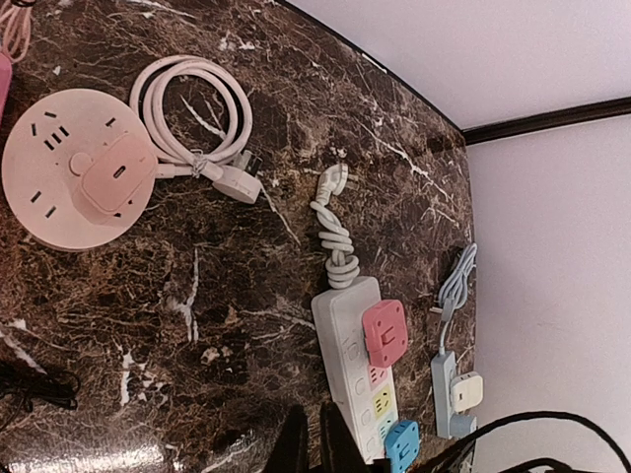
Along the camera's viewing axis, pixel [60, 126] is sixteen centimetres out.
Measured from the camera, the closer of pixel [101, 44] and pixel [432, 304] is pixel [101, 44].
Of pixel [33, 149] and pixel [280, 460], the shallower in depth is pixel [280, 460].
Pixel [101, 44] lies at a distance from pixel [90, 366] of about twenty-three centimetres.
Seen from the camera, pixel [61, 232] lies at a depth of sixteen centimetres.
